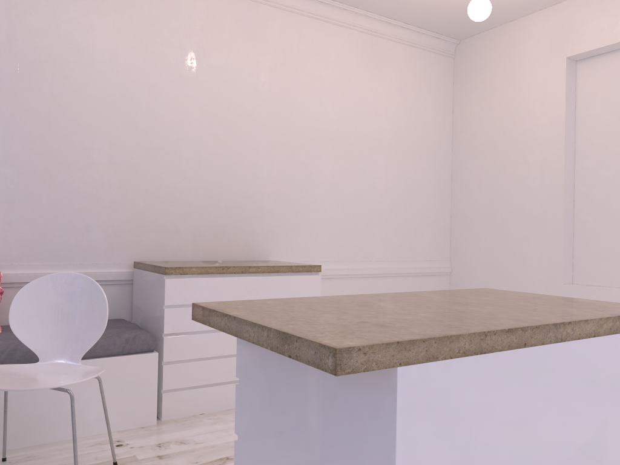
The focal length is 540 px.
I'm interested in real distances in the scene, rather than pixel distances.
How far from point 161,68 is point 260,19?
2.93 ft

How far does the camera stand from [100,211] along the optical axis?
3429 millimetres

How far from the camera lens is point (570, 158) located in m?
4.25

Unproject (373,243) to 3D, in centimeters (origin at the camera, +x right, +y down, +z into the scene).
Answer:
(55, 9, 465)

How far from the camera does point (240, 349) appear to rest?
4.81 feet

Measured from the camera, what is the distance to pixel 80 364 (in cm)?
235

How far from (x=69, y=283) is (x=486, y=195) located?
3.64m

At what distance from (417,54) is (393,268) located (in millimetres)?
1972

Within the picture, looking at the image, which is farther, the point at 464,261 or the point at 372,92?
the point at 464,261

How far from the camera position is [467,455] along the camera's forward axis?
1036mm

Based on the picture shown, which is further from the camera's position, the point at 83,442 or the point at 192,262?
the point at 192,262

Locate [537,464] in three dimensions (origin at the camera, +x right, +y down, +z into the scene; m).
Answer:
(0.49, 0.50, 1.16)

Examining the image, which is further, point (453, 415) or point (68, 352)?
point (68, 352)

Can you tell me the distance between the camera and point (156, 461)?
2.42 m

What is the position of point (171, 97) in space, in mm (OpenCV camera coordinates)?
(-951, -922, 3676)

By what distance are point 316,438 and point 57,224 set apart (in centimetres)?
270

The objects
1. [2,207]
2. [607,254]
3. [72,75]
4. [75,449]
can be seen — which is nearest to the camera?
[75,449]

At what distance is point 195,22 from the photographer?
3768mm

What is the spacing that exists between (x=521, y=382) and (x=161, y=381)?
228 cm

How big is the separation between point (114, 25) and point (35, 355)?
2132 mm

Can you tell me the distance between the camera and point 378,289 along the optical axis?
4.68m

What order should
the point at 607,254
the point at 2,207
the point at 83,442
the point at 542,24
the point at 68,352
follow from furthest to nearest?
the point at 542,24 > the point at 607,254 > the point at 2,207 > the point at 83,442 > the point at 68,352

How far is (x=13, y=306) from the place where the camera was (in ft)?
7.72
